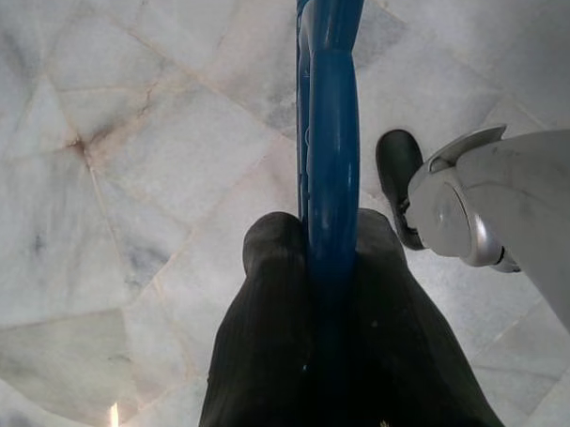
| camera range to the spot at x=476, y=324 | 60.8 cm |
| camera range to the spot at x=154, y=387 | 72.1 cm |
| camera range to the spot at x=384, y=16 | 56.0 cm |
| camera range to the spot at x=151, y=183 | 65.5 cm |
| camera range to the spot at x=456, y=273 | 60.2 cm |
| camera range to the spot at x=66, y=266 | 70.8 cm |
